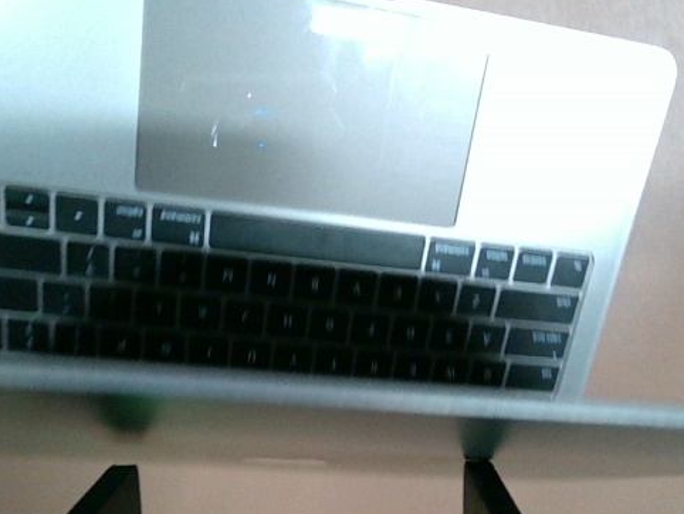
[request] Estimate the true distance between pixel 209,50 and pixel 209,19. Answer in a sentence.
[reply] My estimate is 11 millimeters.
[request] depth of pixel 491,288
Tell me briefly.
[reply] Approximately 252 millimeters.
[request] please estimate depth for pixel 427,110
Tell me briefly.
[reply] 227 millimeters from the camera.
[request] Range to pixel 209,19? Tell me briefly.
[reply] 207 millimeters or so.
[request] What's the distance to pixel 656,81 from the camera position? Answer in a sentence.
[reply] The camera is 237 millimeters from pixel 656,81.
[request] Give me the depth of pixel 209,50. Answer in a sentence.
[reply] Its depth is about 210 millimeters.
